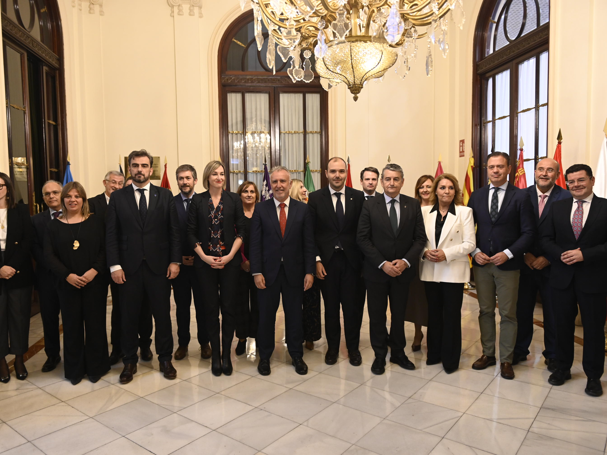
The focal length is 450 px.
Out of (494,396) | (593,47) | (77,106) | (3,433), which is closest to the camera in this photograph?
(3,433)

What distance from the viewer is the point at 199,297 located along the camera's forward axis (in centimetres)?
375

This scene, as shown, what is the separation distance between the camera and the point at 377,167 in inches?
322

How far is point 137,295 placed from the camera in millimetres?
3483

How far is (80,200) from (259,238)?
1.39m

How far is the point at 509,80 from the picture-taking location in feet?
22.5

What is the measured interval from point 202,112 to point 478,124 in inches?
181

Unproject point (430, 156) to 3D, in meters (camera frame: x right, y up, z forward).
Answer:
(2.30, 1.29, 8.30)

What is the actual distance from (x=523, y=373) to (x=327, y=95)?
592 centimetres

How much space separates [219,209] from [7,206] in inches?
66.1

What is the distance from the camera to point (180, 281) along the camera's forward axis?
3.80 meters

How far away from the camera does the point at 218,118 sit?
7.84 m

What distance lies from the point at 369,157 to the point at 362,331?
159 inches

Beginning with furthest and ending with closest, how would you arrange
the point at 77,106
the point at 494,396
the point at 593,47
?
the point at 77,106
the point at 593,47
the point at 494,396

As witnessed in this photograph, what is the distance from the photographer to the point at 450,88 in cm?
805

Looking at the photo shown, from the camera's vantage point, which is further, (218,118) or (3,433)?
(218,118)

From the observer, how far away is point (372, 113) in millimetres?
8100

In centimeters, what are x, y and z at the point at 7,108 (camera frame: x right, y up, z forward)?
(-342, 137, 516)

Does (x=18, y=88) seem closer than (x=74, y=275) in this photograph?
No

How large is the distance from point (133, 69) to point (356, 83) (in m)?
4.71

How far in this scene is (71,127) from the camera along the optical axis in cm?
687

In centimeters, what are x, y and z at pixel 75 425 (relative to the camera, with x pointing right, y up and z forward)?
(-144, -125, 284)

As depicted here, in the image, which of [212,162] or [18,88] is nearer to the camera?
[212,162]
